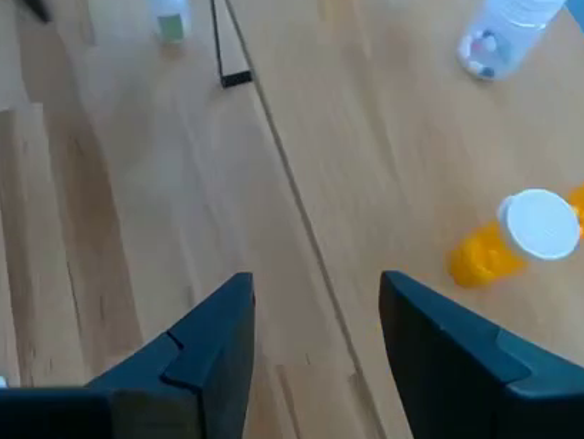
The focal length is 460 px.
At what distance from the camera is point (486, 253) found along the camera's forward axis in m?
0.19

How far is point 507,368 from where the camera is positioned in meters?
0.06

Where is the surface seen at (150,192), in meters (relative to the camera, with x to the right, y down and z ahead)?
(-0.116, -0.022, 0.376)

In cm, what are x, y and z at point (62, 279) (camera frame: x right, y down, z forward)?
(-17.5, 4.6, 34.8)

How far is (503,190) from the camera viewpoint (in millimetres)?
241

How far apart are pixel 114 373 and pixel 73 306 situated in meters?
0.32

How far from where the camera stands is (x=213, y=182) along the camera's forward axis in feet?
1.26

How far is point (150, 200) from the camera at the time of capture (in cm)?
37.4

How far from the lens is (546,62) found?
27.1 cm

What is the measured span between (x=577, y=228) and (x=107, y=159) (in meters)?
0.34

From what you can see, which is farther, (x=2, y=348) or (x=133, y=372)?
(x=2, y=348)

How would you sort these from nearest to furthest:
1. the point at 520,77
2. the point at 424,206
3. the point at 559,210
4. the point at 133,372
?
the point at 133,372, the point at 559,210, the point at 424,206, the point at 520,77

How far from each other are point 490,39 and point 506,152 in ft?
0.20

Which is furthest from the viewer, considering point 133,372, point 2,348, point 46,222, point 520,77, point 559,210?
point 46,222

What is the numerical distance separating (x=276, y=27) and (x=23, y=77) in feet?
0.89

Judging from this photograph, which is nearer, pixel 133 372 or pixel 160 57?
pixel 133 372

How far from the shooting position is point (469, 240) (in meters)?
0.21

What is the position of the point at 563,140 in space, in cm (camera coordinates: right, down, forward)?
(14.9, -4.3, 25.5)

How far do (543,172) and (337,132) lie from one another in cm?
11.1

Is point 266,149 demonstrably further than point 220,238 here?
Yes

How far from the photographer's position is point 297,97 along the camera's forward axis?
246 millimetres

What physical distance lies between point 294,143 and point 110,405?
0.21 m

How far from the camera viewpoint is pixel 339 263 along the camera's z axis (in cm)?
21.7
